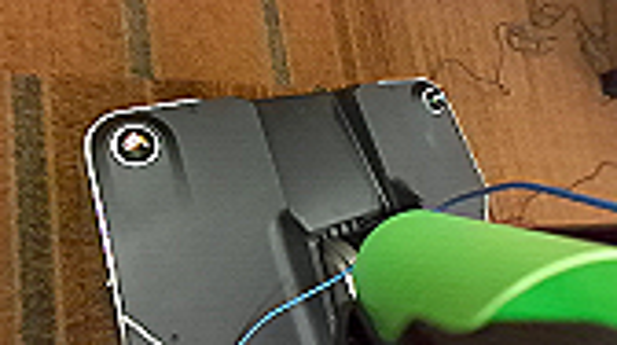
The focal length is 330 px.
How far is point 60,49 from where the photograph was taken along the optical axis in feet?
2.129

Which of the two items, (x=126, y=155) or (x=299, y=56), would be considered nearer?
(x=126, y=155)

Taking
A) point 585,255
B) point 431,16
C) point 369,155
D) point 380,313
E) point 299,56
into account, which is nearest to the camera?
point 585,255

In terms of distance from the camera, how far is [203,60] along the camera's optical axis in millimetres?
773

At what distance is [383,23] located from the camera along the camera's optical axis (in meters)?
1.059

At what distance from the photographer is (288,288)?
0.443 m

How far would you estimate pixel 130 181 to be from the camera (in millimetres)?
423

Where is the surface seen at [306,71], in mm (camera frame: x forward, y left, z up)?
(896, 5, 272)

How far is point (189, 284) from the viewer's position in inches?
16.31

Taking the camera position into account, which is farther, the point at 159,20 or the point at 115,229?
the point at 159,20

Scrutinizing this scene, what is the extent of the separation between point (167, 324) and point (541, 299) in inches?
15.41

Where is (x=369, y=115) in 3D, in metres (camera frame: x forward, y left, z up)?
(0.588, -0.107, 0.101)

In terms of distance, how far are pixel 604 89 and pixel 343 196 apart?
1843 mm

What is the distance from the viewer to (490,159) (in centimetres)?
116.6

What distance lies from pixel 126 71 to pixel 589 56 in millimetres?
2058

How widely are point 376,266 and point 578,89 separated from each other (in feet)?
6.258

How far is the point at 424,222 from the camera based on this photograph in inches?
5.77

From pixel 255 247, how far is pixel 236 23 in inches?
24.31

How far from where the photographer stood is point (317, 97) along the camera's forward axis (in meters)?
0.599

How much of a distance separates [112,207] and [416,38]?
1051 millimetres

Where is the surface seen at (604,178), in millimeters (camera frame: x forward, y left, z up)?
(1499, -1333, -24)

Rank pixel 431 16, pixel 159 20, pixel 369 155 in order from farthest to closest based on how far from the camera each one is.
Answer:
pixel 431 16
pixel 159 20
pixel 369 155

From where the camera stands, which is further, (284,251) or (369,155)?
(369,155)
